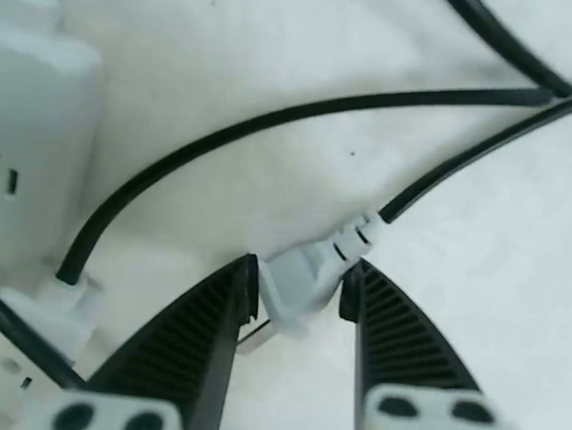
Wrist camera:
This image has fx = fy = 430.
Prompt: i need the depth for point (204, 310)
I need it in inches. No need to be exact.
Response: 4 in

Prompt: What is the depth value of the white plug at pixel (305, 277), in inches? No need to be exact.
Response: 5 in

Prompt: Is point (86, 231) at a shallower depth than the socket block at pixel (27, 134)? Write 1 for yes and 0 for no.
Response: 0

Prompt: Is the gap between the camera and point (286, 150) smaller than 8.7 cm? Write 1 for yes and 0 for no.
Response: 0

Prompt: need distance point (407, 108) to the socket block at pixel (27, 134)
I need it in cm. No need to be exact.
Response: 10 cm

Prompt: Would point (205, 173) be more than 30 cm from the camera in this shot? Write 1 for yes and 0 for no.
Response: 0

